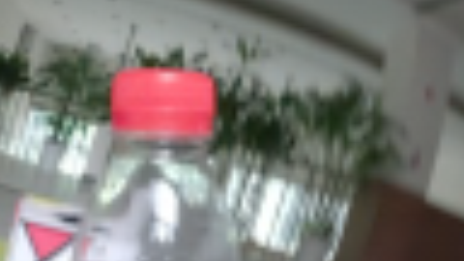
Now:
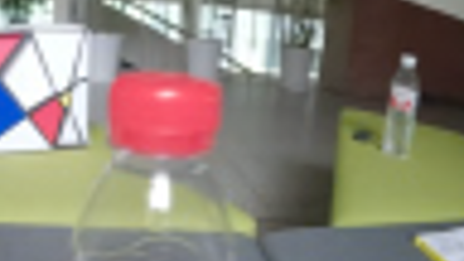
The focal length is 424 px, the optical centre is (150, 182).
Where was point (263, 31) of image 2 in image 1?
[289, 204]
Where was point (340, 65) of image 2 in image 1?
[355, 255]
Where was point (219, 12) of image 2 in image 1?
[251, 179]
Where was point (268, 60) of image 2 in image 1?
[287, 234]
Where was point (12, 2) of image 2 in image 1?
[55, 122]
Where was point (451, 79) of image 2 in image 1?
out of view
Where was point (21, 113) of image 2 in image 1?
out of view
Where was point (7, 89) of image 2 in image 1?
out of view
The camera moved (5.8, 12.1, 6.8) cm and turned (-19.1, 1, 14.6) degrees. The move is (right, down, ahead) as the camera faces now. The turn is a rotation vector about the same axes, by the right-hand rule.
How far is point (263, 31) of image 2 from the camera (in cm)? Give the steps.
Same point in image 1: (289, 204)
Lens distortion: too large to triangulate
Depth by eye ≈ 545.4 cm
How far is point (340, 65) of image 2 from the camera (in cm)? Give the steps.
Same point in image 1: (355, 255)
Lens distortion: too large to triangulate
Depth by eye ≈ 393.5 cm
